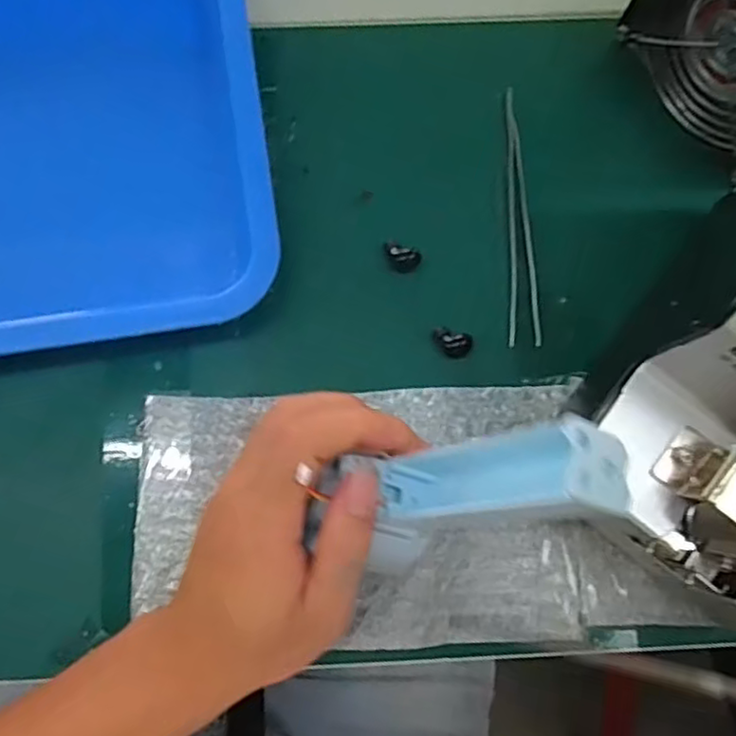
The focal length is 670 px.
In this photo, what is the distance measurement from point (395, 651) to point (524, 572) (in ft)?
0.24

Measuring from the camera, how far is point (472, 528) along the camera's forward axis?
33.0 centimetres

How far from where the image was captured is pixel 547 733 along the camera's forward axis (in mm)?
1034

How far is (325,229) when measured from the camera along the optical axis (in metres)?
0.36

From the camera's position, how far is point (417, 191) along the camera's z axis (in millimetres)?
370

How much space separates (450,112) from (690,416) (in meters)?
0.22

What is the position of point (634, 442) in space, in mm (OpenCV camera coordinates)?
(106, 30, 266)

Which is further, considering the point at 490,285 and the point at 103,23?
the point at 103,23

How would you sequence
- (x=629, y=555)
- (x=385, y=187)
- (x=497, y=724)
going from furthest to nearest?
1. (x=497, y=724)
2. (x=385, y=187)
3. (x=629, y=555)

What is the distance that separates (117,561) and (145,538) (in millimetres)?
17

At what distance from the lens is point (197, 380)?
0.35m

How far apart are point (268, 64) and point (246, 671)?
0.32 m

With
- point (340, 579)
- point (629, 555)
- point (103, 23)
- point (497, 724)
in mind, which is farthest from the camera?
point (497, 724)

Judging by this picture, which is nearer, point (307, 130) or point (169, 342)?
point (169, 342)

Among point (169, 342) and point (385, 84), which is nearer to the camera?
point (169, 342)

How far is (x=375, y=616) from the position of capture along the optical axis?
31.9cm

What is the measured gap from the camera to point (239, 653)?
0.25 metres

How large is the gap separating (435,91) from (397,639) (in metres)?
0.30

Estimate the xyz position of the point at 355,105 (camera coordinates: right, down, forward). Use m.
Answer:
(-0.008, -0.154, 0.392)

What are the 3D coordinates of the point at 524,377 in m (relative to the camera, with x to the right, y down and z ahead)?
(0.082, 0.005, 0.351)

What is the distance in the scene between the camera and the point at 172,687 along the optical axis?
25.7 centimetres

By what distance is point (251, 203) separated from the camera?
33.0cm

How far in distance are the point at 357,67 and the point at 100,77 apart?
19.1 cm
